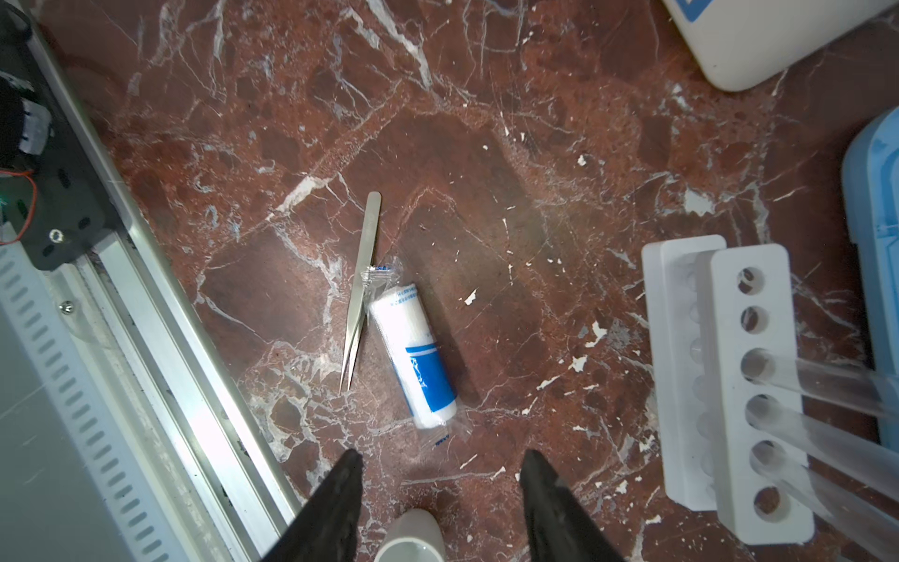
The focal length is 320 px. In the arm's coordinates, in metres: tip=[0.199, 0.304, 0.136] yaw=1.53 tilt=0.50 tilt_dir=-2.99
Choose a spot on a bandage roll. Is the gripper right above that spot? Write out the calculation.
Bandage roll: pixel (417, 355)
Spot straight below the gripper: (453, 365)
Offset right in the image ≈ -0.021 m
Offset up in the image ≈ 0.012 m
Image right, in the arm's axes = (cos(yaw), sin(yaw)) = (cos(1.53), sin(1.53)) = (0.041, 0.999)
Image up, in the arm's axes = (-sin(yaw), cos(yaw)) = (-0.999, 0.041)
Move = offset right * image right + offset up * image up = -0.021 * (0.041, 0.999) + 0.012 * (-0.999, 0.041) = (-0.013, -0.020) m
Goal = tip + move = (0.199, 0.304) + (-0.013, -0.020) = (0.186, 0.284) m
Distance to move = sqrt((-0.013)^2 + (-0.020)^2) = 0.024 m
Lined up (within 0.02 m)? 0.024 >= 0.02, so no
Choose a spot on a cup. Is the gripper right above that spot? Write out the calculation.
Cup: pixel (410, 535)
Spot straight below the gripper: (453, 365)
Offset right in the image ≈ -0.025 m
Offset up in the image ≈ -0.089 m
Image right, in the arm's axes = (cos(yaw), sin(yaw)) = (cos(1.53), sin(1.53)) = (0.041, 0.999)
Image up, in the arm's axes = (-sin(yaw), cos(yaw)) = (-0.999, 0.041)
Move = offset right * image right + offset up * image up = -0.025 * (0.041, 0.999) + (-0.089) * (-0.999, 0.041) = (0.088, -0.029) m
Goal = tip + move = (0.199, 0.304) + (0.088, -0.029) = (0.287, 0.275) m
Distance to move = sqrt(0.088^2 + (-0.029)^2) = 0.093 m
Lined up (within 0.02 m)? 0.093 >= 0.02, so no
